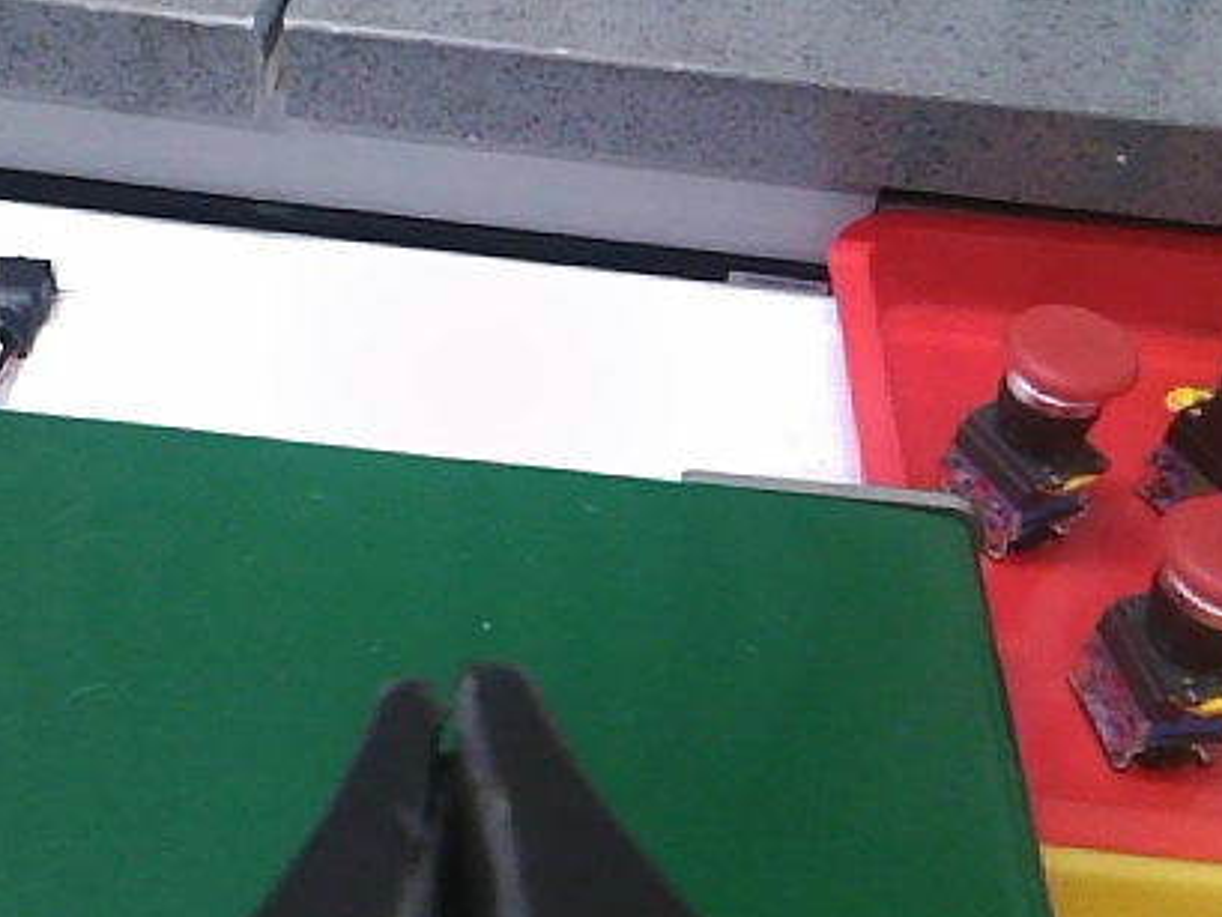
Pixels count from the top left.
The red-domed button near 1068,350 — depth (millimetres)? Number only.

423

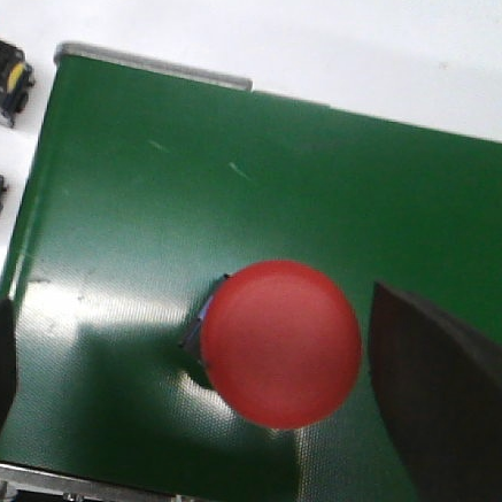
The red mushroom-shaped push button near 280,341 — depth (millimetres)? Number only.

123

